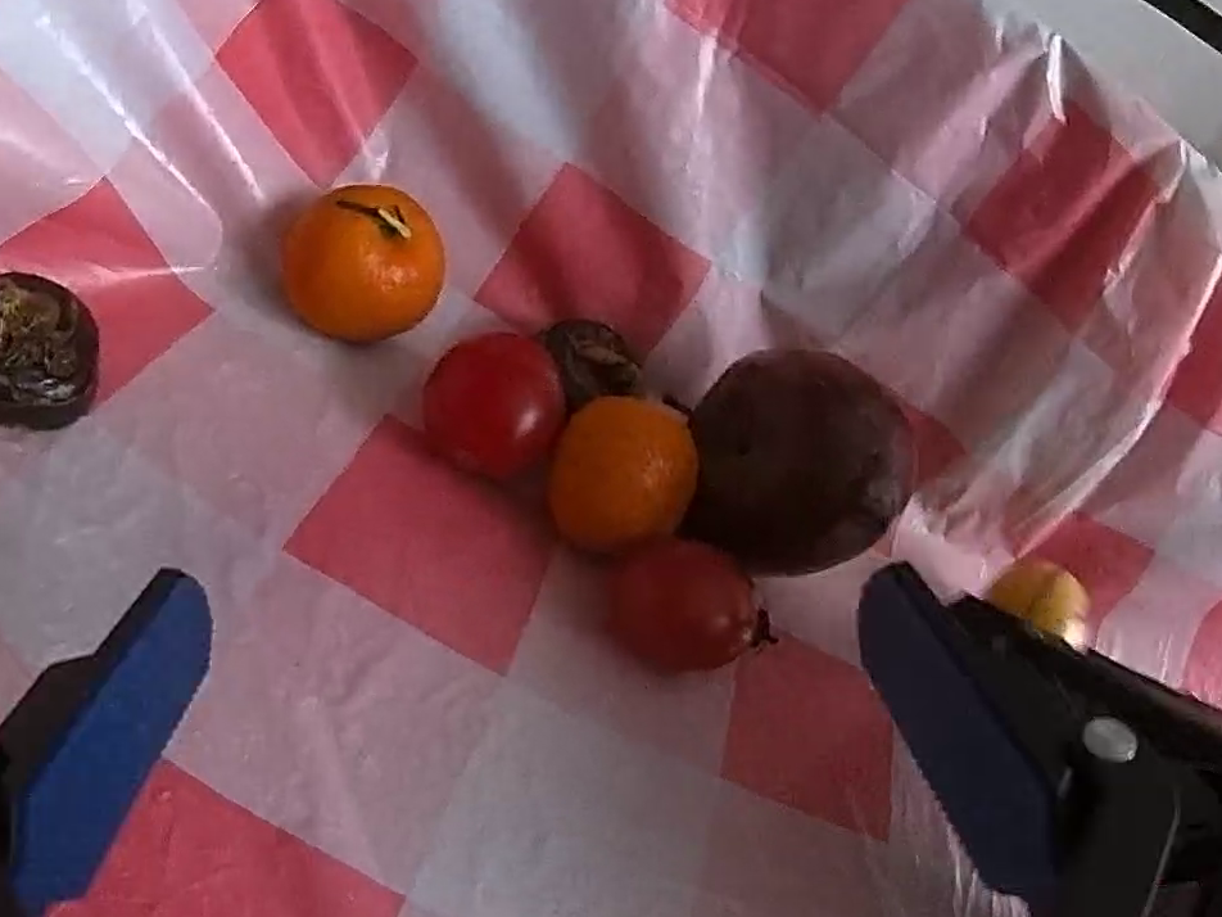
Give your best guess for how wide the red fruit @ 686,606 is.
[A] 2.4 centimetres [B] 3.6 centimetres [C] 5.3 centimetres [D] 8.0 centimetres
[B] 3.6 centimetres
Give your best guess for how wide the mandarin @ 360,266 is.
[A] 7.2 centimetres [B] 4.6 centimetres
[B] 4.6 centimetres
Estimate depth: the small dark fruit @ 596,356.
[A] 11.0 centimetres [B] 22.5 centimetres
[B] 22.5 centimetres
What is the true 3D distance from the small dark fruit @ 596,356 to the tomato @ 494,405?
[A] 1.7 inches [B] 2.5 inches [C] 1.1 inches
[A] 1.7 inches
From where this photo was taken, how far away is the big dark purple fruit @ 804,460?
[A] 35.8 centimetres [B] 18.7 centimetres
[B] 18.7 centimetres
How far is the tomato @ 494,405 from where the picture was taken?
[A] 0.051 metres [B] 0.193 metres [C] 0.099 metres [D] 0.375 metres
[B] 0.193 metres
